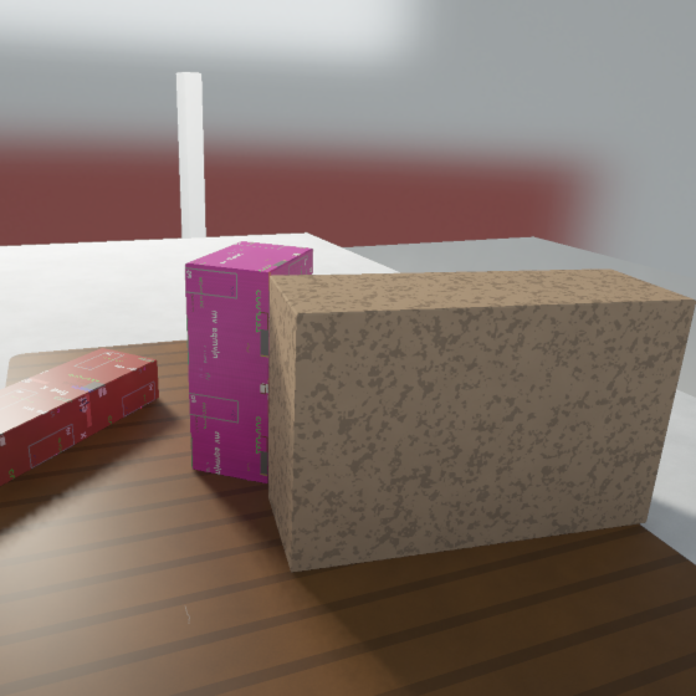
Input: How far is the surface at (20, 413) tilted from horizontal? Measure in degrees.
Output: 0
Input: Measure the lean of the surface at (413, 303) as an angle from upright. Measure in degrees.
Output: 89
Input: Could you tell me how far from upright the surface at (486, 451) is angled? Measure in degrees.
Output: 0
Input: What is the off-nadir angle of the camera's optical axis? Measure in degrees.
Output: 70
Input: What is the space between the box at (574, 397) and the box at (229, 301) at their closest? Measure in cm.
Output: 1.5
